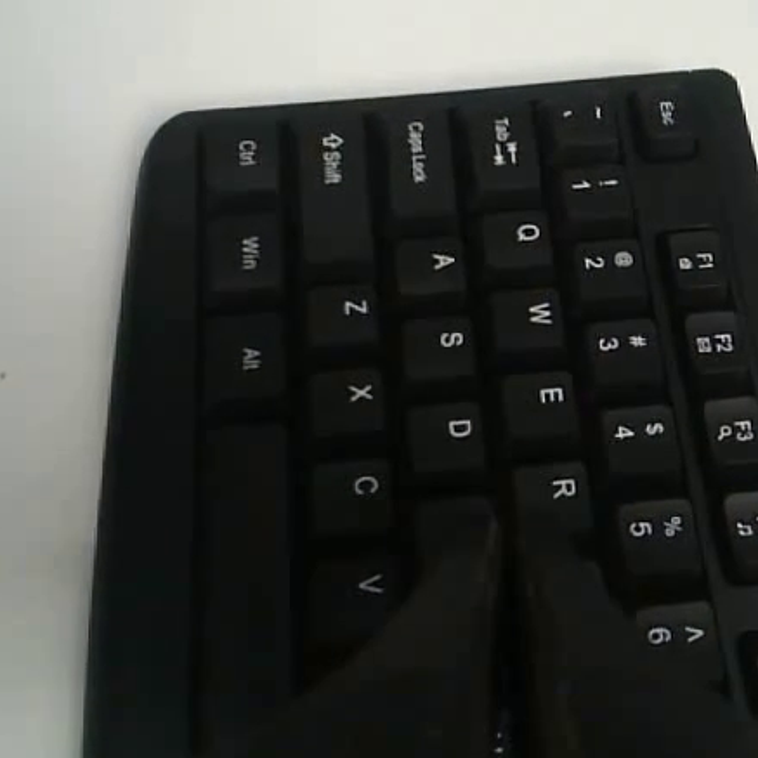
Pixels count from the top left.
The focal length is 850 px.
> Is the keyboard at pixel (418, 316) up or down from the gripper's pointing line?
up
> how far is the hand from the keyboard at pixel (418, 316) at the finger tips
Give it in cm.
7.3
